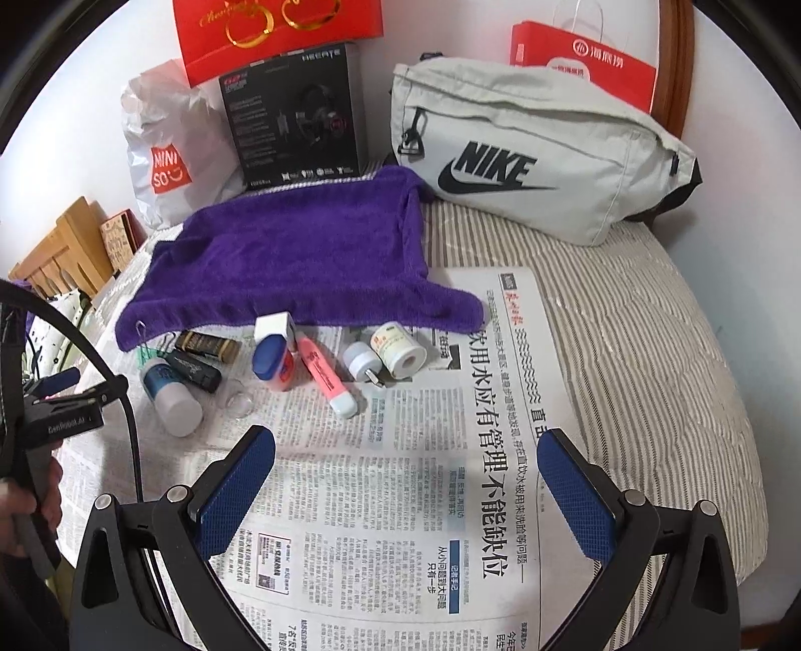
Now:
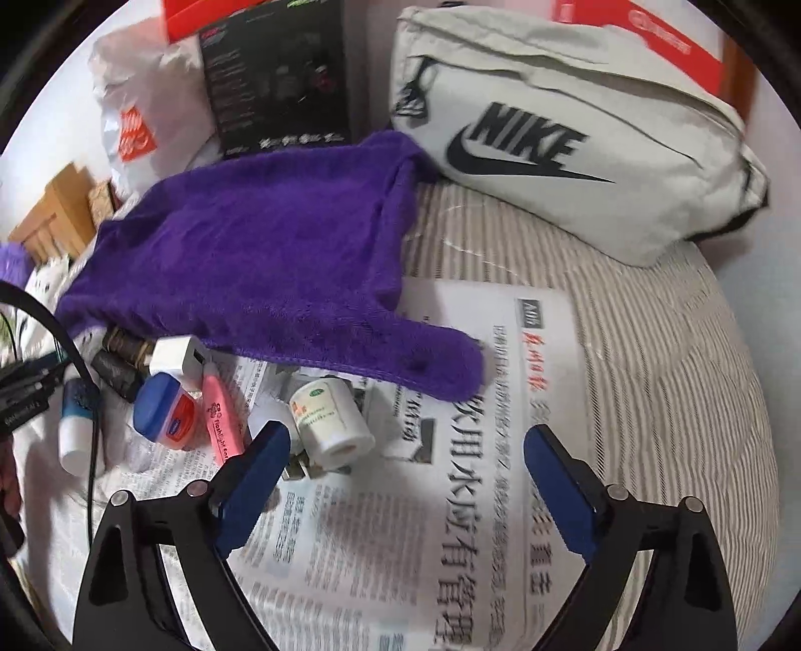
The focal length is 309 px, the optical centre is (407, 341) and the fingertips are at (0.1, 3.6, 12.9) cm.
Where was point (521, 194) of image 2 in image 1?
[495, 205]
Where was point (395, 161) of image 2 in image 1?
[404, 190]
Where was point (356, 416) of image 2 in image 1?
[414, 339]
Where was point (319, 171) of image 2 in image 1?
[344, 199]
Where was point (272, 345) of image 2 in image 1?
[347, 313]
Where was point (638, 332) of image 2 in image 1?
[586, 288]
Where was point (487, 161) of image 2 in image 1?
[469, 185]
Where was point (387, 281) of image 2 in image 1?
[421, 265]
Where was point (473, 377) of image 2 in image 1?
[478, 319]
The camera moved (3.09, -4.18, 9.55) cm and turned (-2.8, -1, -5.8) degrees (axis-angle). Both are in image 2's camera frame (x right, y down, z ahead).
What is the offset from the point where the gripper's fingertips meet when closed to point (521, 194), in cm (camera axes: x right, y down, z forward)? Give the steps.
Match in image 1: (495, 205)
Lens distortion: too large to triangulate
Depth by eye ≈ 22.9 cm
Right of the camera ≈ 9.7 cm
Down from the camera ≈ -12.5 cm
Offset = (right, down, depth) − fingertips = (9.7, -12.5, 22.9) − (0.1, 3.6, 12.9) = (9.6, -16.1, 10.0) cm
Is that point where the fingertips would close? no
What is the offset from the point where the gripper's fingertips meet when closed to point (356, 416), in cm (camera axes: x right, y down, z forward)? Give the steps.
Match in image 1: (414, 339)
Lens distortion: small
Corrected for the turn = (414, 339) rotated by (2.8, 1, 5.8) degrees = (420, 325)
Disparity in y = 325 − 416 = -91 px
Pixels from centre = 325 − 341 = -16 px
Depth = (focal length × move down − pixels from centre × move ahead) ÷ disparity = (309 × (-4.18) − (-16) × 9.55) ÷ (-91) = (-1291.62 − (-152.8)) ÷ (-91) = -1138.82 ÷ (-91) = 12.5 cm
Right of the camera = (x − centre x) × depth ÷ focal length = (356 − 407) × 12.5 ÷ 309 = -2.1 cm
Down from the camera = (y − centre y) × depth ÷ focal length = (416 − 341) × 12.5 ÷ 309 = 3.0 cm
Offset = (right, down, depth) − fingertips = (-2.1, 3.0, 12.5) − (0.1, 3.6, 12.9) = (-2.2, -0.6, -0.4) cm
Is that point where the fingertips would close? maybe
